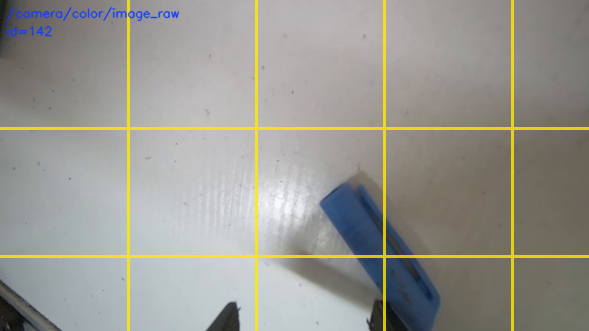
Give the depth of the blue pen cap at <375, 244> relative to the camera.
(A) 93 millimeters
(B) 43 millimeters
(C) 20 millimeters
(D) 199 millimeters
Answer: A
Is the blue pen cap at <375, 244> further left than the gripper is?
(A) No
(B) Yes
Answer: A
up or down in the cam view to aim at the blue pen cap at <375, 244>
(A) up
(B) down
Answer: A
